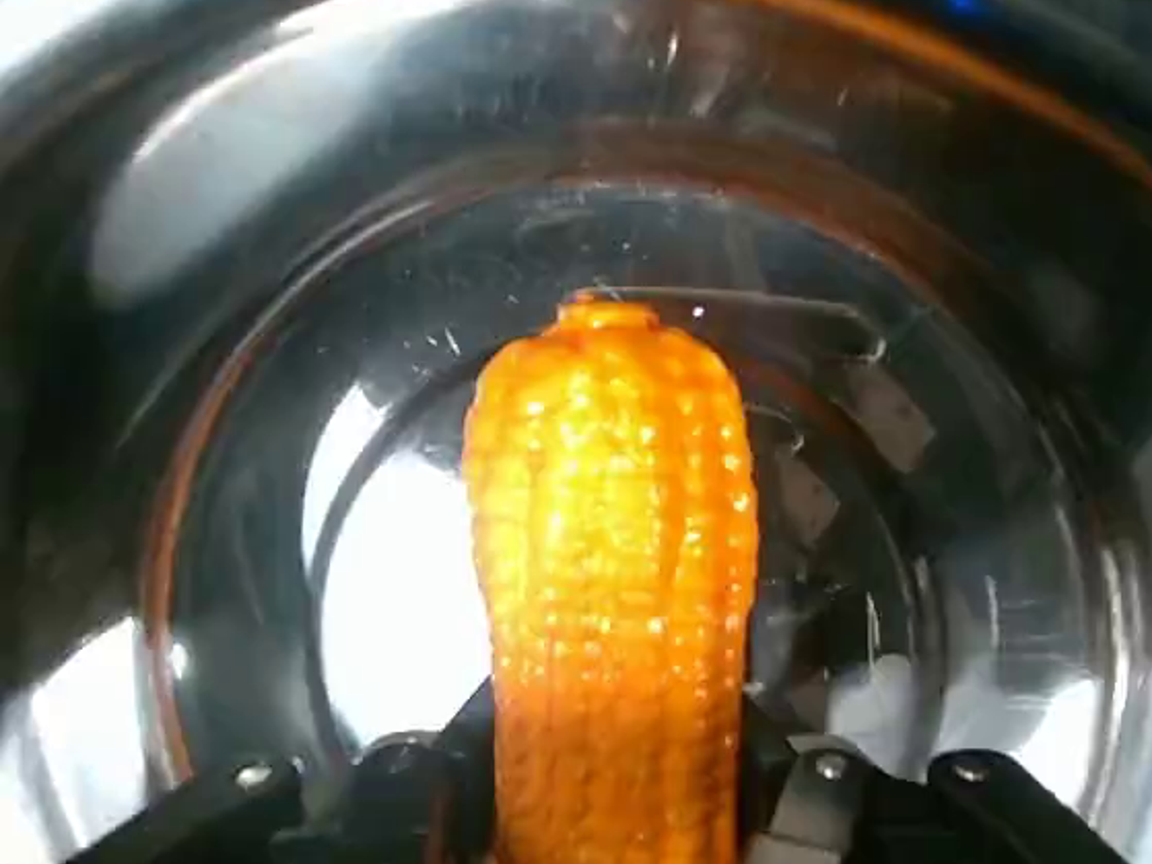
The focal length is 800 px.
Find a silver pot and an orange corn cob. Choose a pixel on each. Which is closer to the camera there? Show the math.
Silver pot: at (969, 174), depth ≈ 15.6 cm
Orange corn cob: at (606, 458), depth ≈ 11.1 cm
Comparison: 11.1 < 15.6
Answer: orange corn cob
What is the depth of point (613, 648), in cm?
11.2
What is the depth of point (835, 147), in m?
0.159
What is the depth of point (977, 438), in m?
0.168
